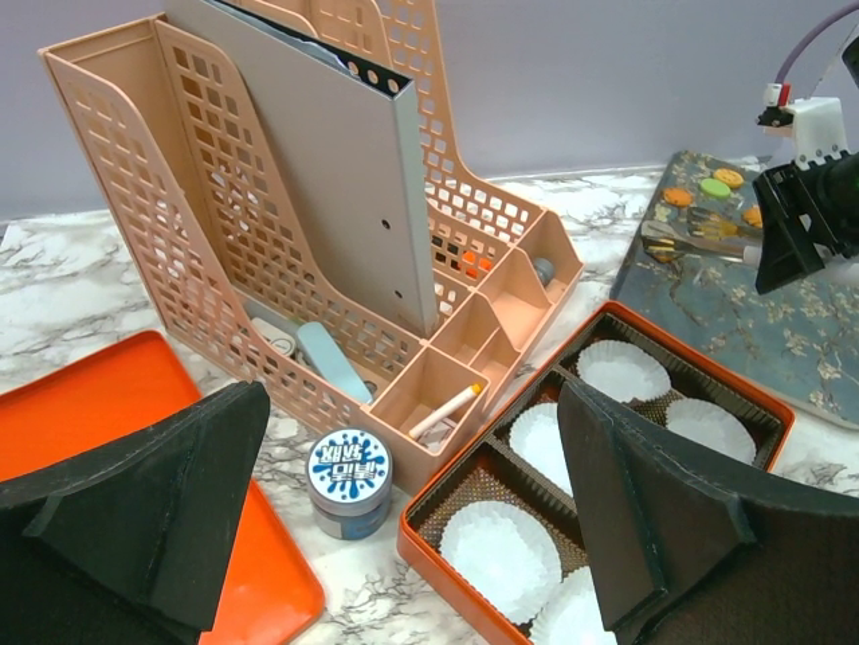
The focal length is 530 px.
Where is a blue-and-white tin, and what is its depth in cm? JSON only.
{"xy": [350, 477], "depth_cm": 38.0}
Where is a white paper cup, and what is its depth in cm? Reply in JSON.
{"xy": [695, 419], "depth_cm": 51.3}
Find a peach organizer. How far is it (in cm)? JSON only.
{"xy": [156, 101], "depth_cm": 40.5}
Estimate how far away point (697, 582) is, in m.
0.073
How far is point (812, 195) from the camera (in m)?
0.452
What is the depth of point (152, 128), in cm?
41.3
